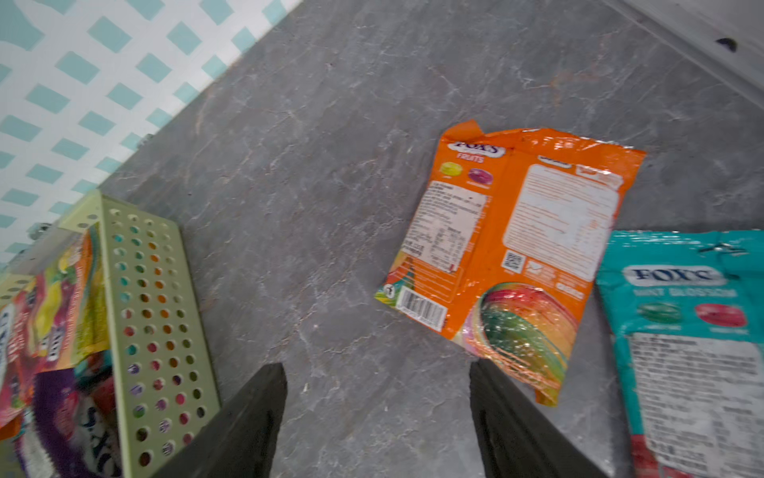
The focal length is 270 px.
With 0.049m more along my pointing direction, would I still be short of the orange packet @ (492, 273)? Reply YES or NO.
YES
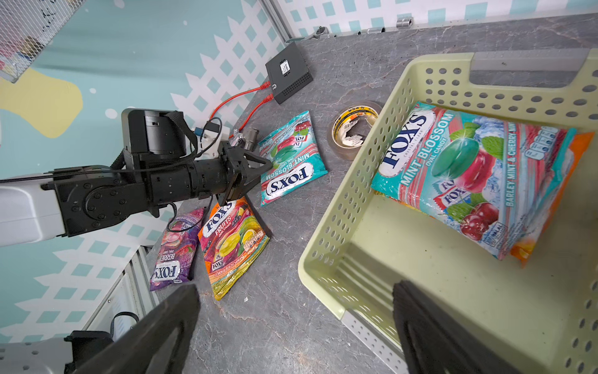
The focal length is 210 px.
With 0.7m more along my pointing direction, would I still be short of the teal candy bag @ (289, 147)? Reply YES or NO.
NO
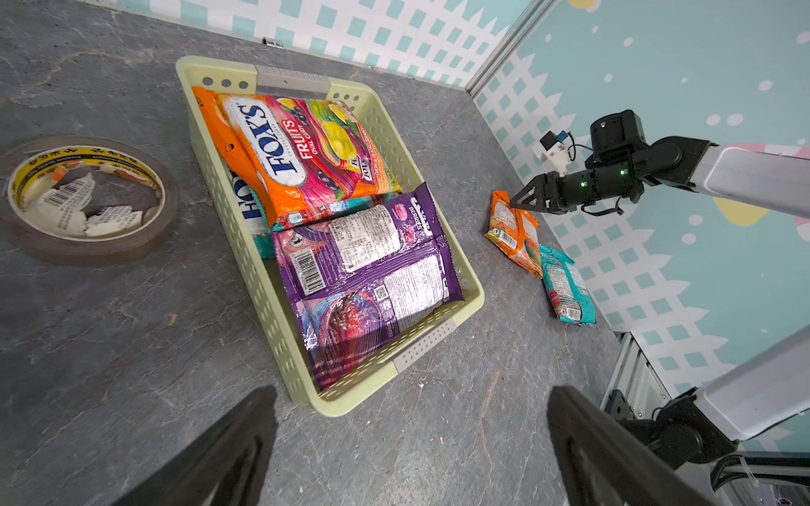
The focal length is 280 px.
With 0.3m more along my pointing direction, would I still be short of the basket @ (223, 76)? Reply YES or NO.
NO
